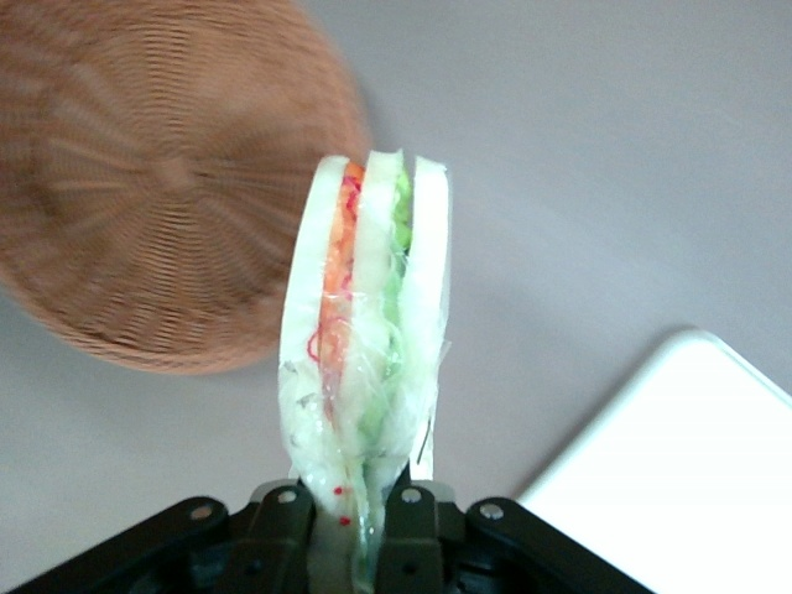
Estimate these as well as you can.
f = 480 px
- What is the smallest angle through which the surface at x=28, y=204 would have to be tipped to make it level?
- 47 degrees
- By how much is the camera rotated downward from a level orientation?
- 77 degrees
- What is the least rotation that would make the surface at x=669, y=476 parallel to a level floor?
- 0 degrees
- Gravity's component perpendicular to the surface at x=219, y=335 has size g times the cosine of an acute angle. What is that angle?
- 60 degrees
